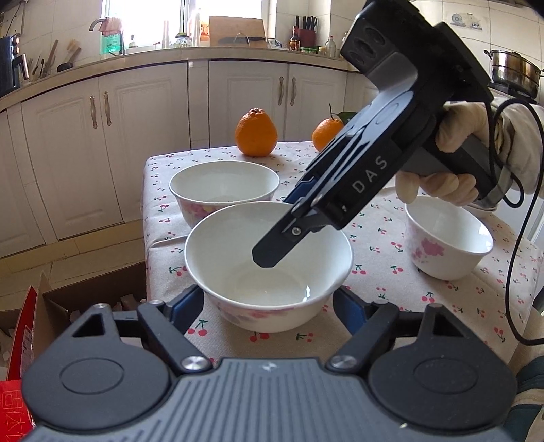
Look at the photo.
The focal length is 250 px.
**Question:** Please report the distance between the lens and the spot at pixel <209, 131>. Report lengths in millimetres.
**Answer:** 1050

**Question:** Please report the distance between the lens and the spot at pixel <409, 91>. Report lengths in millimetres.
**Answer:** 111

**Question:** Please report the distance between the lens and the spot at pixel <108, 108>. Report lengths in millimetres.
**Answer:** 780

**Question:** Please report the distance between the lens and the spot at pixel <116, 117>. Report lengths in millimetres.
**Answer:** 818

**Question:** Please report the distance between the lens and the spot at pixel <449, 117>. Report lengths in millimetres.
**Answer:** 118

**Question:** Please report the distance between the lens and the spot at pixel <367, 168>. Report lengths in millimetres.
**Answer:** 108

